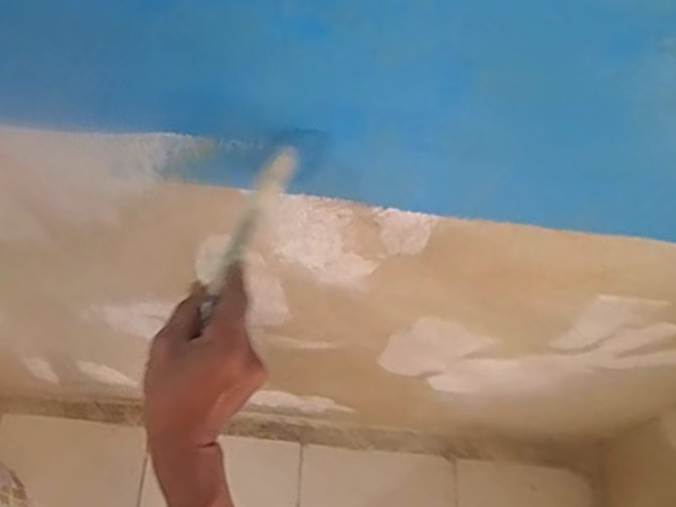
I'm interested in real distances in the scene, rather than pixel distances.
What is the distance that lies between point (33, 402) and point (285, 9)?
1.077m

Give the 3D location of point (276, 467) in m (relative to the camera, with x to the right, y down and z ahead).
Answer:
(-0.117, 0.399, 1.256)

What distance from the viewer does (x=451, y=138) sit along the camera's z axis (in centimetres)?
54.1

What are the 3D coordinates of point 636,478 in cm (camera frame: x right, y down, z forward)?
(49.7, 37.8, 119.6)

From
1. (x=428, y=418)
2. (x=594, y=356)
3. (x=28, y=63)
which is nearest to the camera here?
(x=28, y=63)

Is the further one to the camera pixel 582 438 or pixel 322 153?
pixel 582 438

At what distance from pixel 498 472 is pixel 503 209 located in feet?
3.047

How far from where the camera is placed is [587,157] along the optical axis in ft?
1.837

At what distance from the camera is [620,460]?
1.237 metres

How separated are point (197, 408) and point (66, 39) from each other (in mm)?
269

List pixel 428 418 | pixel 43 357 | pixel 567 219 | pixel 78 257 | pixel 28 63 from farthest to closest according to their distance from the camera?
1. pixel 428 418
2. pixel 43 357
3. pixel 78 257
4. pixel 567 219
5. pixel 28 63

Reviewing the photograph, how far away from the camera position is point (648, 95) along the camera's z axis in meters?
0.494

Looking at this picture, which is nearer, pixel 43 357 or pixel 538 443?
pixel 43 357

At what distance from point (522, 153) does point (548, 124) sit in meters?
0.036

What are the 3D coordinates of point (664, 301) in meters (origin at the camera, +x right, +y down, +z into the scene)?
(0.354, 0.052, 0.778)

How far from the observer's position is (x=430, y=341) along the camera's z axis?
3.047ft

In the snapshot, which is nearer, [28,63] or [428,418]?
[28,63]

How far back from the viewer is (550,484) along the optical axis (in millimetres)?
1335

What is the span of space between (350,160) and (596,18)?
20.9 centimetres

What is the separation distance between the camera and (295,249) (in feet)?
2.317

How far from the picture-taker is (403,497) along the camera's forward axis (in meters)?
1.216

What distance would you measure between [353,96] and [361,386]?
2.328ft

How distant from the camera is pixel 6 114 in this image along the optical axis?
526mm
